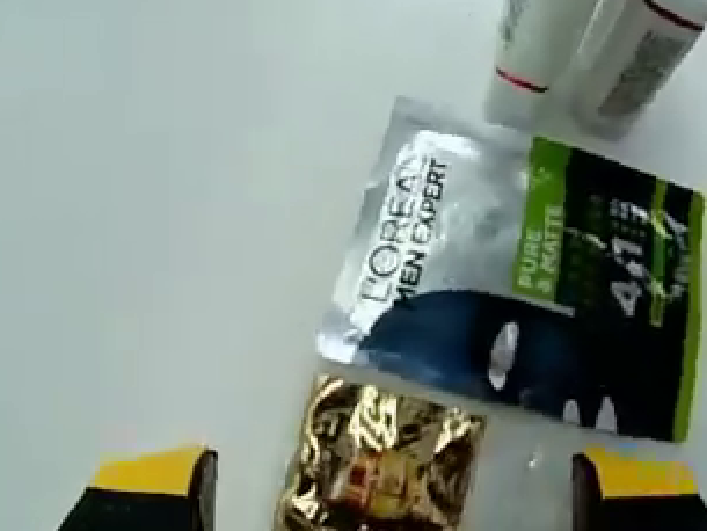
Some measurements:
The spot at column 643, row 77 appears at a camera distance of 0.163m.
The spot at column 633, row 117 is at a depth of 0.187m.
Relative to the camera, the spot at column 100, row 198 sits at a depth of 0.196m.
